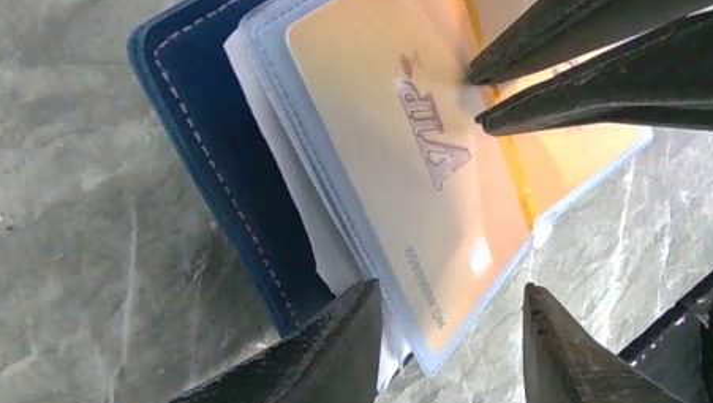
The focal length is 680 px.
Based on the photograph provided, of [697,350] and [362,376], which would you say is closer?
[362,376]

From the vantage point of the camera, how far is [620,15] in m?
0.13

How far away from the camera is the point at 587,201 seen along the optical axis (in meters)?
0.23

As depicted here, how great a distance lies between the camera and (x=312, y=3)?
0.438 ft

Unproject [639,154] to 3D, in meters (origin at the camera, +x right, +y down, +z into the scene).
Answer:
(0.108, -0.018, 0.247)

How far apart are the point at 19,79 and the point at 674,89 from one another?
0.12 m

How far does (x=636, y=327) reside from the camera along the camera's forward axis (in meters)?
0.27

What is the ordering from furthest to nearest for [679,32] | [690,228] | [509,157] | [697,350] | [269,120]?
1. [697,350]
2. [690,228]
3. [509,157]
4. [269,120]
5. [679,32]

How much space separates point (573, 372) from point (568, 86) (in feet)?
0.22

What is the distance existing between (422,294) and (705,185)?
18.7 cm

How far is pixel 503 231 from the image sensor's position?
7.12 inches

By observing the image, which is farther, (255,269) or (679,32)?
(255,269)

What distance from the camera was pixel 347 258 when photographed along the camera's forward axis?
0.15 m

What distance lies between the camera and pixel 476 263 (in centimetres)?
17.3

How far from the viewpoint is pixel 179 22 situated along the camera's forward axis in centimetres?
12.5

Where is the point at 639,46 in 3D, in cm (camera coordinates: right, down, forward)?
(5.0, -2.8, 11.5)

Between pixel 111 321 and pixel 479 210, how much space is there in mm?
87

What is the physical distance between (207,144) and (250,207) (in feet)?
0.05

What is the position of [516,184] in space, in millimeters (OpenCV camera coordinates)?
(44, -5, 183)

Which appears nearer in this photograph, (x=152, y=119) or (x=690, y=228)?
(x=152, y=119)

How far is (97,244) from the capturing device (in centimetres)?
14.6

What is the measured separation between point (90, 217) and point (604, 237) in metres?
0.17

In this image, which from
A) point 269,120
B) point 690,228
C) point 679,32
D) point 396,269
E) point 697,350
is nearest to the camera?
point 679,32
